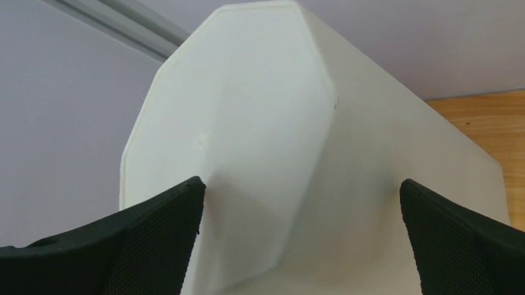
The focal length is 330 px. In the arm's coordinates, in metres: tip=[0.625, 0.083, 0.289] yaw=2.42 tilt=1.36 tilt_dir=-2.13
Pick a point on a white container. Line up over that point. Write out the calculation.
White container: pixel (276, 116)
Spot straight below the gripper: (301, 183)
Offset right in the image ≈ 0.011 m (measured parallel to the ground, though from here the point appears left of the landing spot)
Offset up in the image ≈ 0.016 m
Image right, in the arm's axes = (cos(yaw), sin(yaw)) = (cos(2.42), sin(2.42)) = (-0.751, 0.661)
Image up, in the arm's axes = (-sin(yaw), cos(yaw)) = (-0.661, -0.751)
Move = offset right · image right + offset up · image up = 0.011 · (-0.751, 0.661) + 0.016 · (-0.661, -0.751) = (-0.019, -0.005) m
Target = tip + move = (0.625, 0.083) + (-0.019, -0.005) = (0.606, 0.078) m
Length of the move = √((-0.019)² + (-0.005)²) = 0.01965 m
Lined up to begin with (within 0.02 m)? 0.01965 < 0.02, so yes
